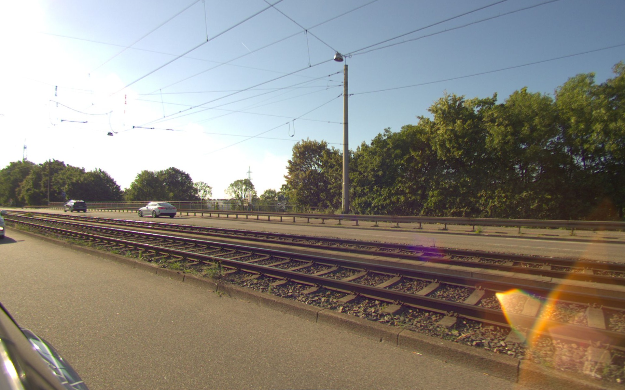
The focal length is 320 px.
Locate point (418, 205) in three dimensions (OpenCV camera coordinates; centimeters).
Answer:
(757, 78, 2229)

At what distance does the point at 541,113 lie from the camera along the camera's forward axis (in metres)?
19.5

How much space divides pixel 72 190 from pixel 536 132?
3354 inches

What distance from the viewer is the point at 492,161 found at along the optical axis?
66.3 ft

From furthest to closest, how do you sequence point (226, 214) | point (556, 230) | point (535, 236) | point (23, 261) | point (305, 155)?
point (305, 155) → point (226, 214) → point (556, 230) → point (535, 236) → point (23, 261)

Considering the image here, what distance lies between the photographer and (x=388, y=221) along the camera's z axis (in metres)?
18.9

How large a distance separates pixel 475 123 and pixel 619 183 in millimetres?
8043

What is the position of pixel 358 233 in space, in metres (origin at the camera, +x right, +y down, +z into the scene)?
(2.57, 1.97, 16.52)

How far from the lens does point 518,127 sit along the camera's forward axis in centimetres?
1998

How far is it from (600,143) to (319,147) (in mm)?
21407

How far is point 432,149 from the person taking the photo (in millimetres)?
21560

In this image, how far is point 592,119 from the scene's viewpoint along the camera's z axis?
56.5 ft

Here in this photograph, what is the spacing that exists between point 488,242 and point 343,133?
15.6 metres

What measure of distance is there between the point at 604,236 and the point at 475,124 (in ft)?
31.9

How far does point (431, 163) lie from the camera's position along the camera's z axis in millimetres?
21980

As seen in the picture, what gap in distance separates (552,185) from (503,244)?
12.7 meters

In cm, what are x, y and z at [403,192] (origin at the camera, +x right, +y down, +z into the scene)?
(739, -11, 2506)

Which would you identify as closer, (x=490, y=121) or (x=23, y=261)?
(x=23, y=261)

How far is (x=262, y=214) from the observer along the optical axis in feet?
83.4

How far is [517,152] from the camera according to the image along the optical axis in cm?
1866

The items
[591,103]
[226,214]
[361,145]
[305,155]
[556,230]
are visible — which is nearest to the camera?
[556,230]

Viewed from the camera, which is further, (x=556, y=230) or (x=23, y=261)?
(x=556, y=230)

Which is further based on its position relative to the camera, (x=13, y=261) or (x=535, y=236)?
(x=535, y=236)
